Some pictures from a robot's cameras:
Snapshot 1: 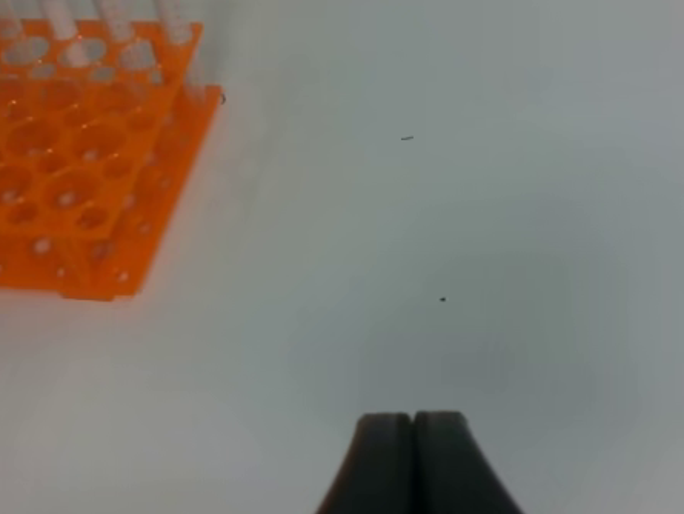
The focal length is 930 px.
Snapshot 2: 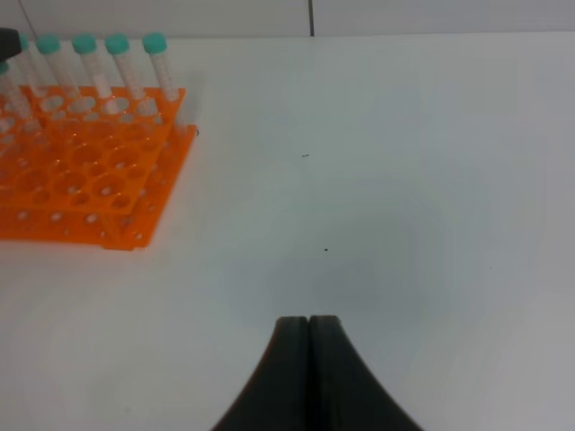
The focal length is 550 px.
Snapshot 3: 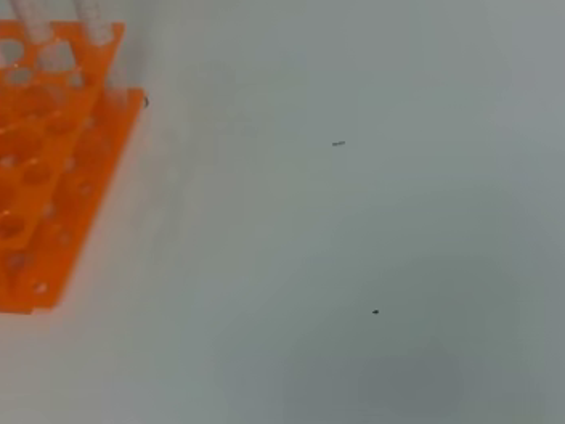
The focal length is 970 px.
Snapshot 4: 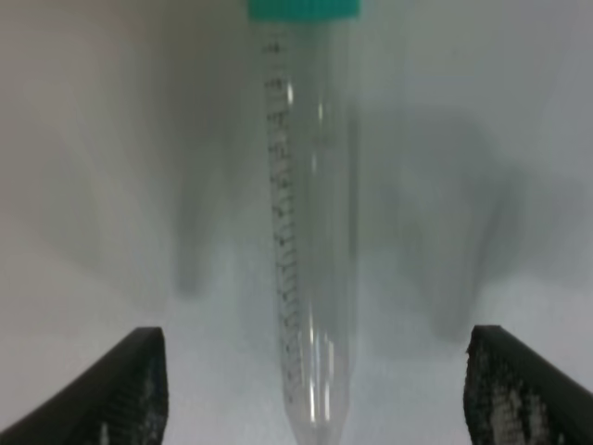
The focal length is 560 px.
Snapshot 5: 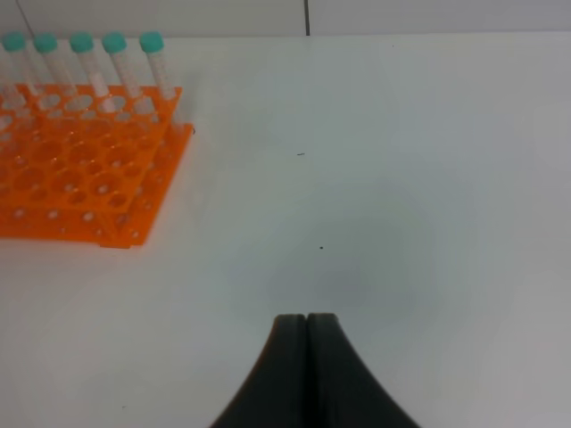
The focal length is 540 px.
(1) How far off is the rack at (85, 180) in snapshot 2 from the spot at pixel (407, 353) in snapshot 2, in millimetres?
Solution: 303
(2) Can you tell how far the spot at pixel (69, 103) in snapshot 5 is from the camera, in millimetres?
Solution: 558
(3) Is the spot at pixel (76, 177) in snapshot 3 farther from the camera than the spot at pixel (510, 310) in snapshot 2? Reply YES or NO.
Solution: YES
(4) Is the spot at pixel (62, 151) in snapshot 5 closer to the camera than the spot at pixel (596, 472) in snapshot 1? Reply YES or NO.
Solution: NO
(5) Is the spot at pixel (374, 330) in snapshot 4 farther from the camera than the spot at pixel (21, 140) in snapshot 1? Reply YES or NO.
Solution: NO
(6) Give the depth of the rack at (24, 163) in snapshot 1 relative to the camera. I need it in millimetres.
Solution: 484
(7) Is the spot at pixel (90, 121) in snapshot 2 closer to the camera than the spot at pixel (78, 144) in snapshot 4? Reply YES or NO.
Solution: NO
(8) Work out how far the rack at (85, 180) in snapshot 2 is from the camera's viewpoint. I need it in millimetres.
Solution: 475
